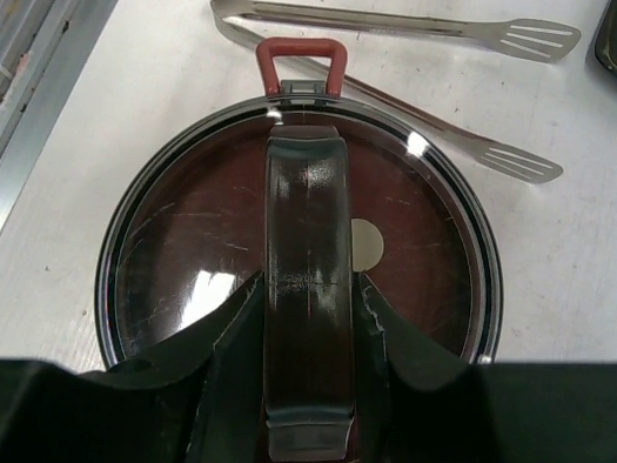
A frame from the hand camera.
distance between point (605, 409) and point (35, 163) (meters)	0.361
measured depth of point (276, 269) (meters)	0.123
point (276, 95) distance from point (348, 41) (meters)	0.207
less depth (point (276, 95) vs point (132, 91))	point (276, 95)
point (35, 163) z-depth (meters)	0.320
